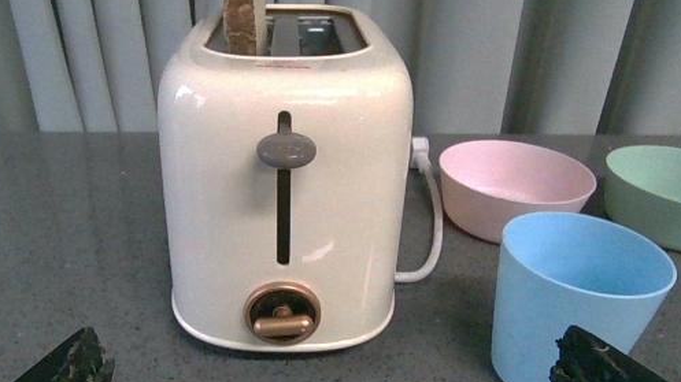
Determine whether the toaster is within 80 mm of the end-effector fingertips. No.
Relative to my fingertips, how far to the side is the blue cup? 161 mm to the right.
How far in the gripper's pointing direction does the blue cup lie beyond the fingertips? 166 mm.
